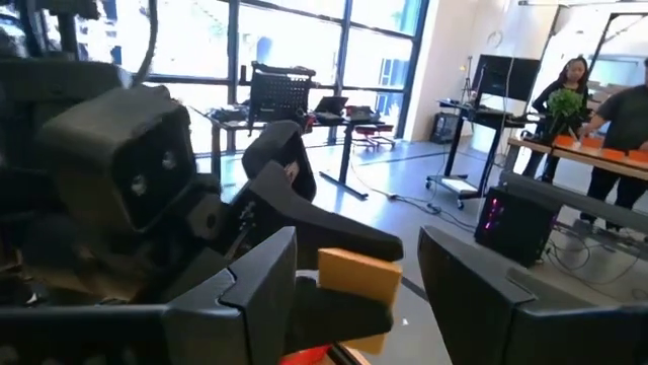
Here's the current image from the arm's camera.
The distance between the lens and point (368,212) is 312.3cm.
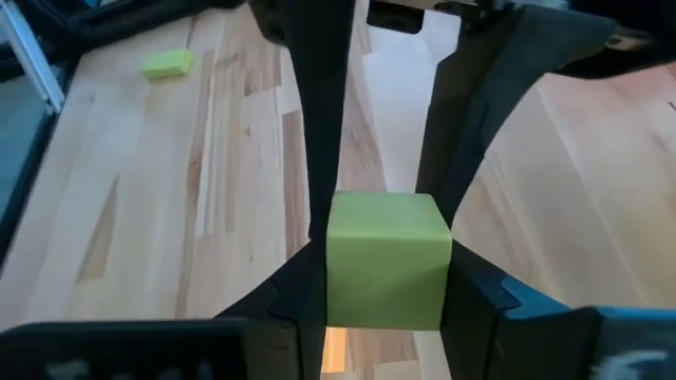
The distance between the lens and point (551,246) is 22.1cm.
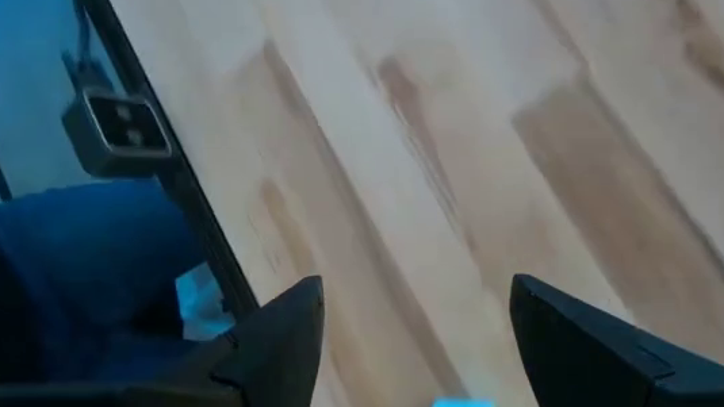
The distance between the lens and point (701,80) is 18.1cm.
